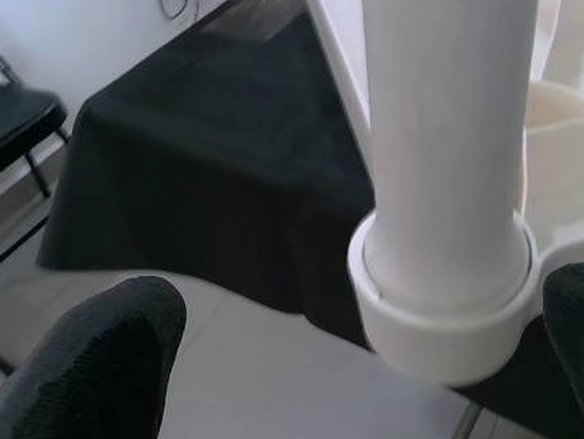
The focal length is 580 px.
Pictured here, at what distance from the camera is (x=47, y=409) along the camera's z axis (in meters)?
0.07

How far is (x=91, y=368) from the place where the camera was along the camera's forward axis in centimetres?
7.3

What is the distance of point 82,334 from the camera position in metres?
0.08

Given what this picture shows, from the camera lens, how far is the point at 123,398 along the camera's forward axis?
0.08 meters

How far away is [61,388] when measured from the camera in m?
0.07

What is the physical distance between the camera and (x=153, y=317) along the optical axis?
0.295 ft
